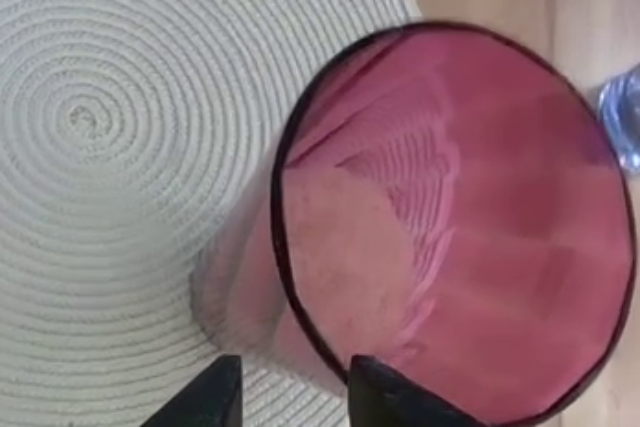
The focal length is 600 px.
Query: My hand camera: how far up or down to the pink tumbler at (506, 243) from my aim (centimetres)?
Result: up by 0.8 centimetres
Query: Estimate how far the pink tumbler at (506, 243) sits to the left or right of the gripper tips. (Unit: centimetres)
Result: right by 6.1 centimetres
Query: How far forward until the jaws are level with the pink tumbler at (506, 243) (centimetres)?
Result: 6.8 centimetres
